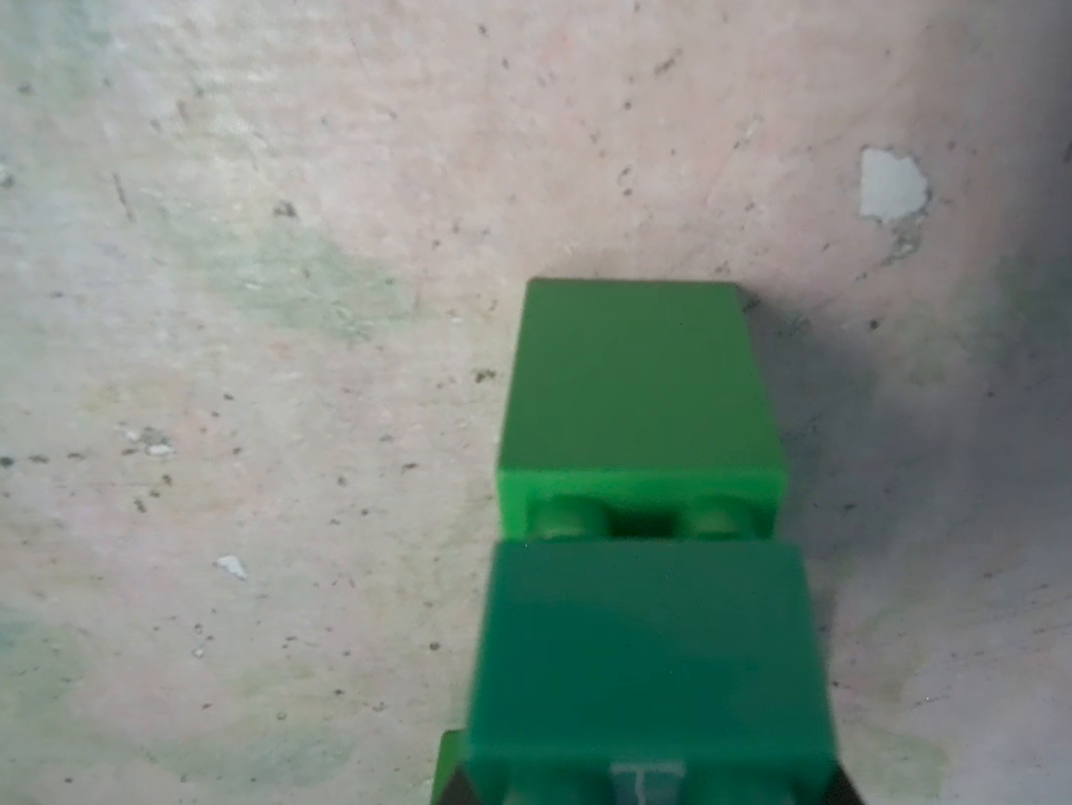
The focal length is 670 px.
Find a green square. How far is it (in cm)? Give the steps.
Position in the image: (648, 647)
Edge pixels: (474, 683), (824, 674)
Apparent span = sqrt((824 - 474)**2 + (683 - 674)**2) = 350 px
Real span ~ 3.3 cm
Depth = focal length * real span / apparent span = 670 * 3.3 / 350 = 6.3 cm
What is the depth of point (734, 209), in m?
0.097
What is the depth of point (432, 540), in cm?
13.2
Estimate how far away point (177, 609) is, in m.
0.140
